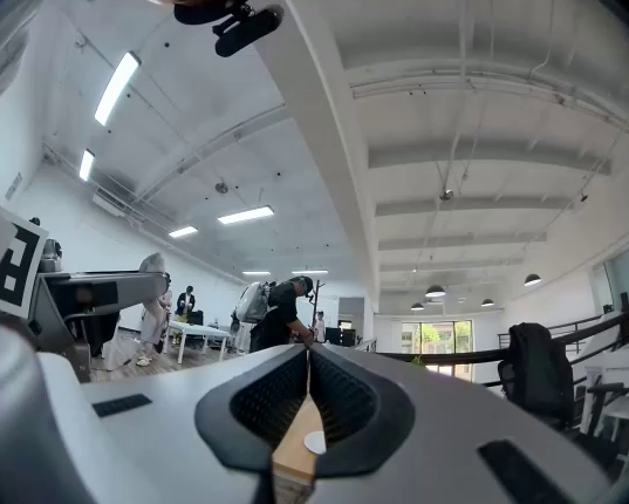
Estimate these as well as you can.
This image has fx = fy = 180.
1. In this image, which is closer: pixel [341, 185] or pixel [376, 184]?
pixel [341, 185]
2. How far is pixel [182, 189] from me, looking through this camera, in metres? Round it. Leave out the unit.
3.5
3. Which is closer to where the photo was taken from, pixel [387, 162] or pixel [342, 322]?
pixel [387, 162]
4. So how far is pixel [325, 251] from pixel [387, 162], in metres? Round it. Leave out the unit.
3.8
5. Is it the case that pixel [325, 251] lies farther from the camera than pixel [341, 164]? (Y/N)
Y.
